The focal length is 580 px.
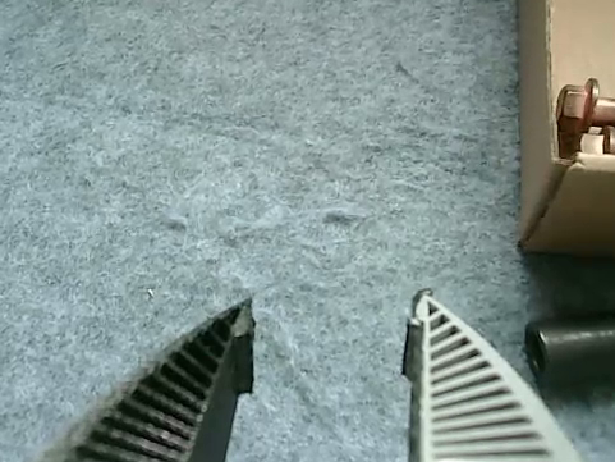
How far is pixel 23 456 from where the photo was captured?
0.18 metres

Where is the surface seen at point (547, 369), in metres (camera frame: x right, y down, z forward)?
(0.064, 0.037, 0.156)

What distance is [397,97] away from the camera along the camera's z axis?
0.718 feet

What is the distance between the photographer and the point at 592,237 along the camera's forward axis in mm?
169

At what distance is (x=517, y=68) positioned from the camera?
0.22m

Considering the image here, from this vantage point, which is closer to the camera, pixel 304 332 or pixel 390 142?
pixel 304 332

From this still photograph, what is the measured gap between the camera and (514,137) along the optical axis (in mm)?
204

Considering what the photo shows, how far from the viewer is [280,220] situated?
202 mm

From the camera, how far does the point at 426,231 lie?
192mm

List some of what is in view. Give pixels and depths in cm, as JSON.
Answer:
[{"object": "sleeve", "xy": [597, 343], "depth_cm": 15.4}]

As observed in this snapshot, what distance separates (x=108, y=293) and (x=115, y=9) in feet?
0.47

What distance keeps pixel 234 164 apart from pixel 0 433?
11.9 cm

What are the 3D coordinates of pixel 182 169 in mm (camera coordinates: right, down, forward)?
(-48, -23, 218)

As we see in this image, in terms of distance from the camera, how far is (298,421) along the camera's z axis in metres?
0.17

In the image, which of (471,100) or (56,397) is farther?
(471,100)

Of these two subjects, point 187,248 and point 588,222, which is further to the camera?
point 187,248

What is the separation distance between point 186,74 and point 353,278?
0.12 m
